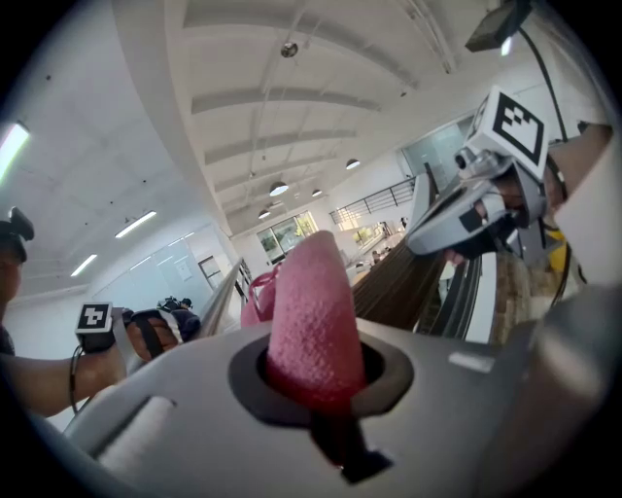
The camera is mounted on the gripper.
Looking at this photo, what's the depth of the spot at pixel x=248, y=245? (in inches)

269.8 in

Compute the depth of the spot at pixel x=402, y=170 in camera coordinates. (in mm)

4701 mm

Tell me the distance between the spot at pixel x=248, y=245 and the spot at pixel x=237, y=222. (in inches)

49.2 in

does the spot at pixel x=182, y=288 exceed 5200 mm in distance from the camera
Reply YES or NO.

NO

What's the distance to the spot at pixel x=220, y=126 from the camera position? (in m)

2.224 m

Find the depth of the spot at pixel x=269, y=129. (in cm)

311.4 cm

